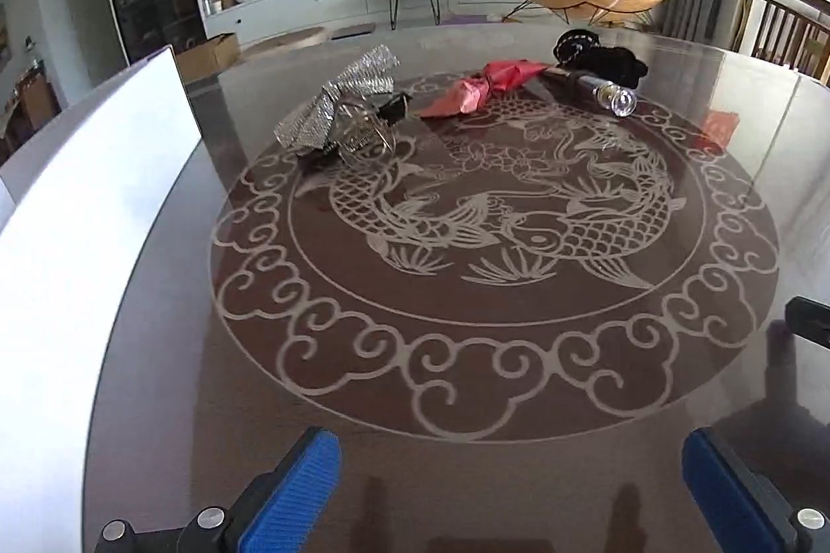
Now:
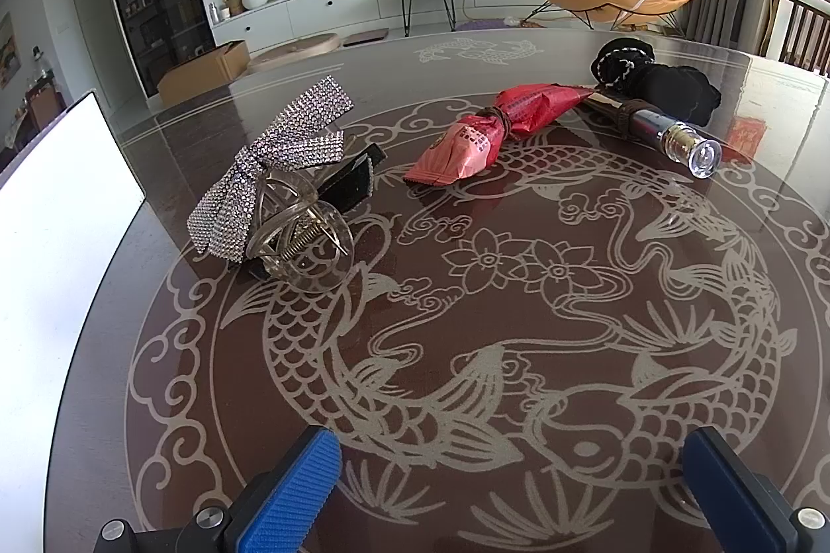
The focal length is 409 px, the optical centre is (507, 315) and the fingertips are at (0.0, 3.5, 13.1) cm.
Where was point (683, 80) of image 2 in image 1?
[615, 56]
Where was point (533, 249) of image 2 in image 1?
[507, 151]
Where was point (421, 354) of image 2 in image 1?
[438, 198]
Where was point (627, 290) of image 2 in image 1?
[565, 171]
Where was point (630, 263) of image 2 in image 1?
[568, 159]
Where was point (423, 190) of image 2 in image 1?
[434, 123]
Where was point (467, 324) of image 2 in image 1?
[466, 184]
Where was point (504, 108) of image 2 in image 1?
[489, 73]
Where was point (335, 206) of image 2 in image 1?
[386, 121]
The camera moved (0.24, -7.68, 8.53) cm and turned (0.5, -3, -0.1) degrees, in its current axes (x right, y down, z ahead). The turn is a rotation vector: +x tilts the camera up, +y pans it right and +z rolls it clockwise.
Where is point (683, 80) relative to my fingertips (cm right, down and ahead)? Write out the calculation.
Same point in image 1: (615, 56)
Lens distortion: too large to triangulate
Depth ≈ 19.7 cm
Right of the camera ≈ 10.4 cm
Down from the camera ≈ -13.9 cm
Offset = (right, down, depth) − fingertips = (10.4, -13.9, 19.7) − (0.0, 3.5, 13.1) = (10.4, -17.4, 6.6) cm
If I closed now, would that point be between the fingertips? no
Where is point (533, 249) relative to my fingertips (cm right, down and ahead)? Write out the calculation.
Same point in image 1: (507, 151)
Lens distortion: too large to triangulate
Depth ≈ 16.5 cm
Right of the camera = (x − centre x) × depth / focal length = (533 − 507) × 16.5 / 409 = 1.0 cm
Down from the camera = (y − centre y) × depth / focal length = (249 − 315) × 16.5 / 409 = -2.7 cm
Offset = (right, down, depth) − fingertips = (1.0, -2.7, 16.5) − (0.0, 3.5, 13.1) = (1.0, -6.2, 3.4) cm
If I closed now, would that point be between the fingertips? no
